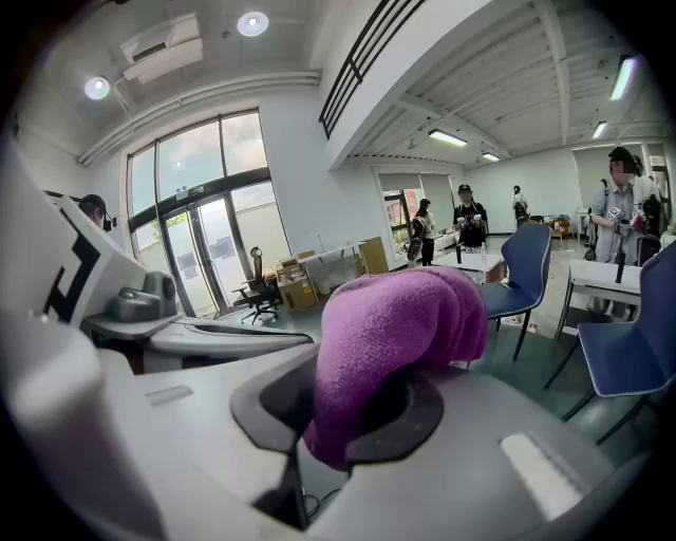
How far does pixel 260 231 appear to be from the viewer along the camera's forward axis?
286.4 cm

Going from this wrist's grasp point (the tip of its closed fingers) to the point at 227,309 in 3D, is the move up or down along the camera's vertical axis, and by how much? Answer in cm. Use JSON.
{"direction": "down", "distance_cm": 77.7}

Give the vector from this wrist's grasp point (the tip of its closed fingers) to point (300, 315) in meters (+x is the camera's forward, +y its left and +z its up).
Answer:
(2.091, 0.595, -0.626)

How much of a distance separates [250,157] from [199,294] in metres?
2.909

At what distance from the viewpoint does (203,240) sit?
2.479 meters

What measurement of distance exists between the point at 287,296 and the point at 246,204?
2.019m

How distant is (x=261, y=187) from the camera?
2.773 metres

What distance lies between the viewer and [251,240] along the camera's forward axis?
9.255 ft

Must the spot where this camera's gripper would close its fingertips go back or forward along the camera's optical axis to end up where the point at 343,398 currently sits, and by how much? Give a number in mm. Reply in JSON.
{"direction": "back", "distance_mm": 44}

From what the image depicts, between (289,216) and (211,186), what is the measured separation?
1714 mm

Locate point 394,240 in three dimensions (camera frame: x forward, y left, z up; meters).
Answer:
(3.879, -1.303, 0.695)

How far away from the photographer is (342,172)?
9.928 feet

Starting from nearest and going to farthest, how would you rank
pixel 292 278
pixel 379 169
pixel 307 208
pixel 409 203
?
pixel 292 278, pixel 307 208, pixel 379 169, pixel 409 203

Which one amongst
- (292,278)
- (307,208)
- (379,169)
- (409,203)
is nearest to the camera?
(292,278)

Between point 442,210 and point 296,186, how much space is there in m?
4.347

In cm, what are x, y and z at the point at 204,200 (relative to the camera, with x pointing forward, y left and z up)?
(237.3, 265.8, 130.5)

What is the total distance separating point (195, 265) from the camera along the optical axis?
247.7 centimetres

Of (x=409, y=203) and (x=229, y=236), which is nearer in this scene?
(x=229, y=236)

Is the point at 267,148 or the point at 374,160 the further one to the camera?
the point at 374,160

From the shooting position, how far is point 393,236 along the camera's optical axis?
12.757 feet

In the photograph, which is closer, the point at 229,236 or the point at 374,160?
the point at 229,236

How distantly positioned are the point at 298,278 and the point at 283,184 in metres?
1.786

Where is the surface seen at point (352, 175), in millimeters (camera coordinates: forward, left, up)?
(3110, -204, 1951)

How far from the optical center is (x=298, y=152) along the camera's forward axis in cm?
266.3

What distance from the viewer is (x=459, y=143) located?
2.118m

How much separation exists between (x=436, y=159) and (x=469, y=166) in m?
1.515

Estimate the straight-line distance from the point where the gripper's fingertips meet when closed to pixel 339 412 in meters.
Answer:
0.048
